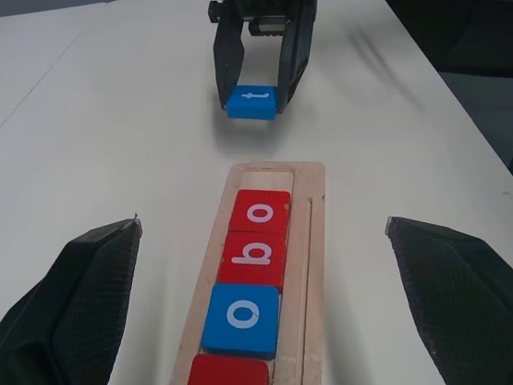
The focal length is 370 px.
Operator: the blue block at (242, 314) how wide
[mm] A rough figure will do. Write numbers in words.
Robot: twenty-five millimetres
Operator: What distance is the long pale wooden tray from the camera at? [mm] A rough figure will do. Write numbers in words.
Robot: one hundred sixteen millimetres
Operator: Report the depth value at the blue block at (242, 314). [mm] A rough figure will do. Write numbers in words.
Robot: one hundred twenty-seven millimetres
